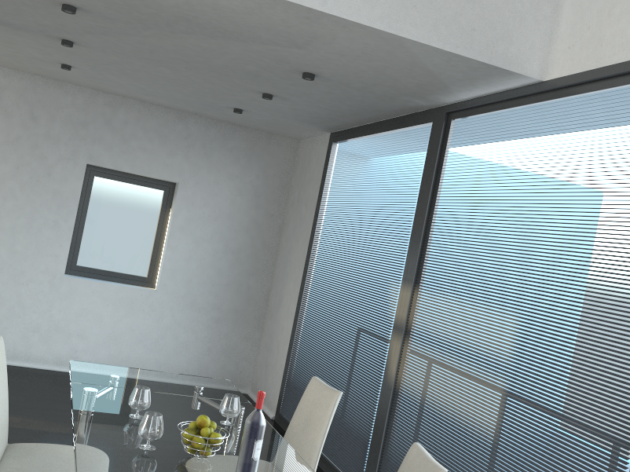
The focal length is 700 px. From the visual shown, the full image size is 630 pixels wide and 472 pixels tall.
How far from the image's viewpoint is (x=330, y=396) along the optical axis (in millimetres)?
3407

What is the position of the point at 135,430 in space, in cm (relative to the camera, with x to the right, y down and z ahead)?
(-74, 80, 285)

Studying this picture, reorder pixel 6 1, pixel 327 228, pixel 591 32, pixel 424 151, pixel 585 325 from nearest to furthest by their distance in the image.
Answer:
pixel 585 325 < pixel 591 32 < pixel 6 1 < pixel 424 151 < pixel 327 228

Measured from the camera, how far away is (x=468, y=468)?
12.1ft

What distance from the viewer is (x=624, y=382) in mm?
2815

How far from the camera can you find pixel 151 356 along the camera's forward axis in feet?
22.6

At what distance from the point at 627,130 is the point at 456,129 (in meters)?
1.43

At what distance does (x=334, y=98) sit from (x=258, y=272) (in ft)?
8.92

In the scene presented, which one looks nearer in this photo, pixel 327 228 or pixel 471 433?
pixel 471 433

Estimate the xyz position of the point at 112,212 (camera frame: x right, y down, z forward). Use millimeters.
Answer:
(-2023, -236, 6893)

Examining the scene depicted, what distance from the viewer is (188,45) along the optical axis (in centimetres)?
429

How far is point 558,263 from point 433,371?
115 centimetres

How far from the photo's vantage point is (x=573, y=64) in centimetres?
346

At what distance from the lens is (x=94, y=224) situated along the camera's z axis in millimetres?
6838

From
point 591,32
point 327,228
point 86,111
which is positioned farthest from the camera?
point 86,111

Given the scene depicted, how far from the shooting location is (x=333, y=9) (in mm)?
3235

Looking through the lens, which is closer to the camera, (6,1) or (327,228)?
(6,1)

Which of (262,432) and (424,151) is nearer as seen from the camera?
(262,432)

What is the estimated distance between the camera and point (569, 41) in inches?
139

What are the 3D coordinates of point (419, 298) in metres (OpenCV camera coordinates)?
(0.65, 0.39, 4.40)

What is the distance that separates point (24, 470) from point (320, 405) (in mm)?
1367

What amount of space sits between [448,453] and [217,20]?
8.63 feet

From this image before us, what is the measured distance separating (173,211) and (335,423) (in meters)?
2.83
